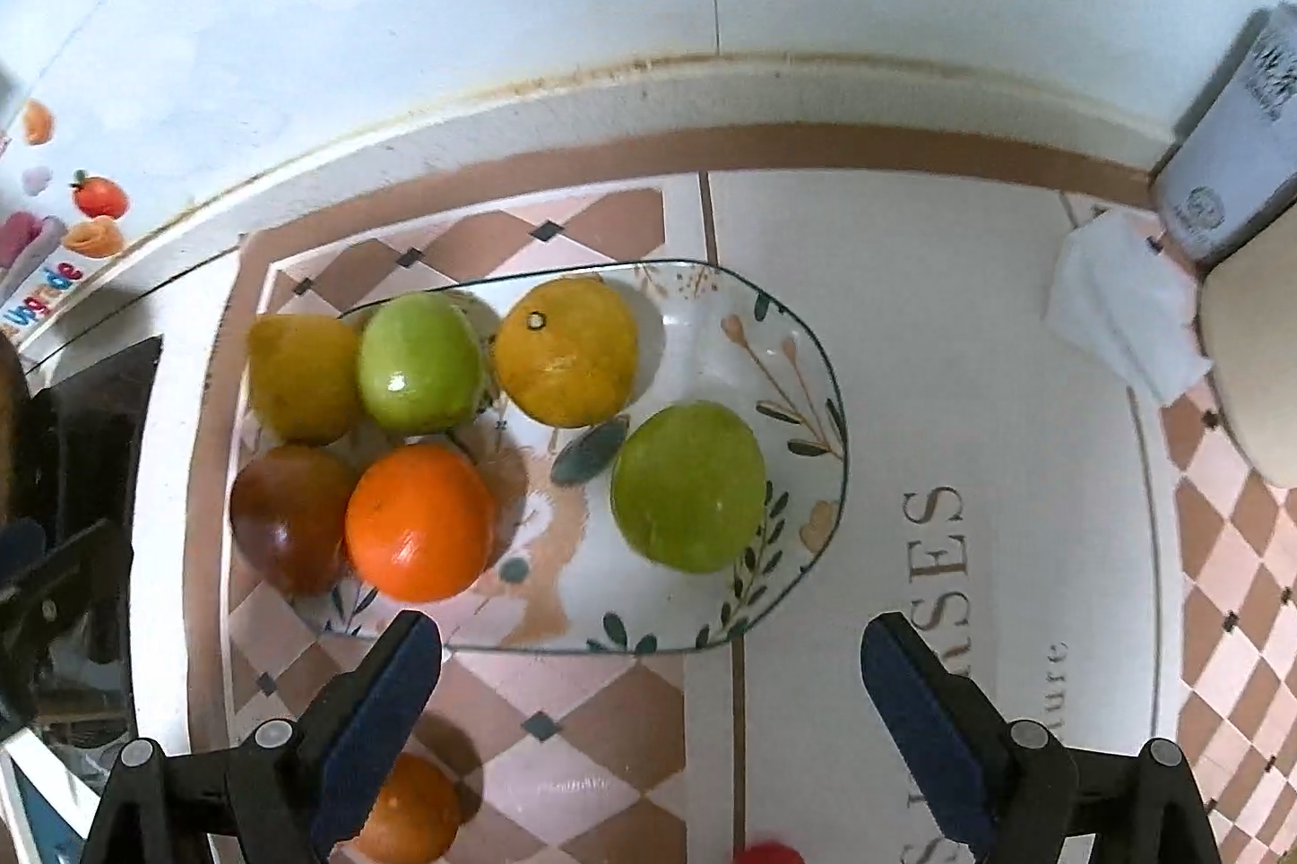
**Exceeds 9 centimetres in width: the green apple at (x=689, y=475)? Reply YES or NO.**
NO

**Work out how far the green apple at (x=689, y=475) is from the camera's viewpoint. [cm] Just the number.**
17.4

